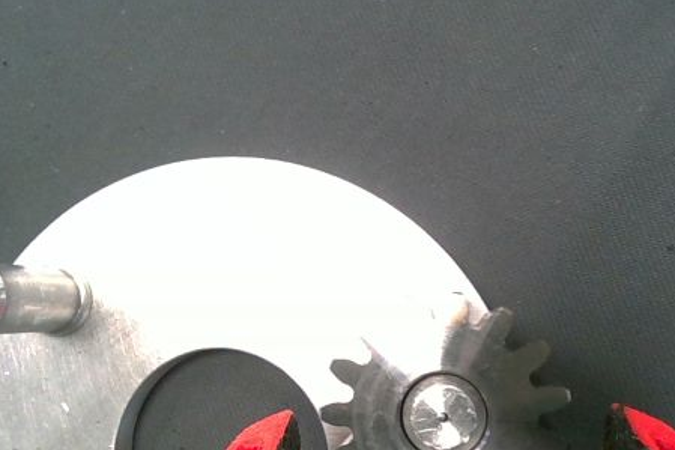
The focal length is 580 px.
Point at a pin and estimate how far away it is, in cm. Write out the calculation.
Position in the image: (445, 419)
Opposite edges: (413, 385), (474, 445)
Size in the image = sqrt((474 - 413)^2 + (445 - 385)^2) = 86 px
Real size ≈ 1.4 cm
Depth = focal length * real size / size in the image = 580 * 1.4 / 86 = 9.4 cm
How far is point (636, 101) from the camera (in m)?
0.13
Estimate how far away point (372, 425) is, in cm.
9.6
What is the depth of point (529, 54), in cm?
13.1
